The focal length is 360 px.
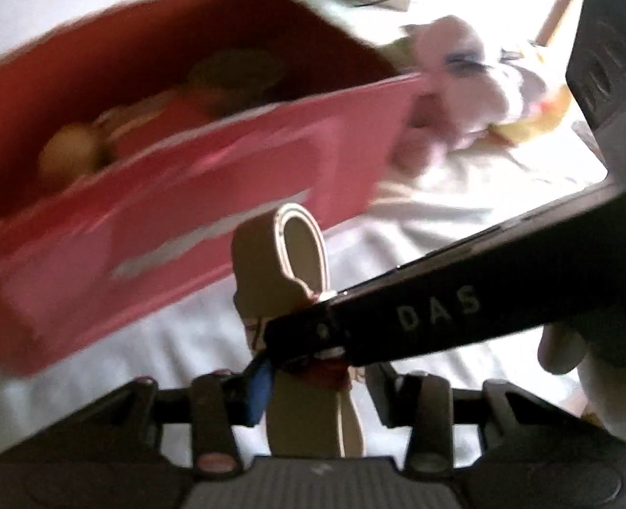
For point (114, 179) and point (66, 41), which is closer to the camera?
point (114, 179)

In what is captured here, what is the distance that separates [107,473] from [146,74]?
320 mm

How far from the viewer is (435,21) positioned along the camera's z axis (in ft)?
0.886

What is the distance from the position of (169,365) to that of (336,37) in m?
0.243

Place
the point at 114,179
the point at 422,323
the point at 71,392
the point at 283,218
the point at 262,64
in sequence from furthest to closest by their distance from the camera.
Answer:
the point at 262,64 > the point at 71,392 > the point at 283,218 > the point at 114,179 > the point at 422,323

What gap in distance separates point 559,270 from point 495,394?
0.041m

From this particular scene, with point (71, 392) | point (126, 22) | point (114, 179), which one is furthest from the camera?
point (126, 22)

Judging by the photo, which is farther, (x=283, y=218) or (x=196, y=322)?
(x=196, y=322)

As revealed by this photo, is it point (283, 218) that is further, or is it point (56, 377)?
point (56, 377)

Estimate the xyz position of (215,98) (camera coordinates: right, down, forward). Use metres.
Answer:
(-0.078, -0.125, 0.264)

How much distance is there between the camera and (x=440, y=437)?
0.065 metres

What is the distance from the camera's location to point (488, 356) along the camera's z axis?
246 mm

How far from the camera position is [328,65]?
0.240 m

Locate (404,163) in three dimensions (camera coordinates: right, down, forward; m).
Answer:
(0.083, -0.084, 0.319)

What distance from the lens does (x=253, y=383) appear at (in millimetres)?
103

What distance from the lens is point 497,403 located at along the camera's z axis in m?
0.078

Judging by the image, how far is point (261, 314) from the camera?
14.5cm

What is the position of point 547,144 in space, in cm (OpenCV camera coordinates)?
(31.8, -15.5, 40.5)

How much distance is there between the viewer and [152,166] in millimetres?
133

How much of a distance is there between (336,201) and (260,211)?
66 millimetres

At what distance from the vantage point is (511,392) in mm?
82

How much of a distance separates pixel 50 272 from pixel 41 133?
0.655 ft

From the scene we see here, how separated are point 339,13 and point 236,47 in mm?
322
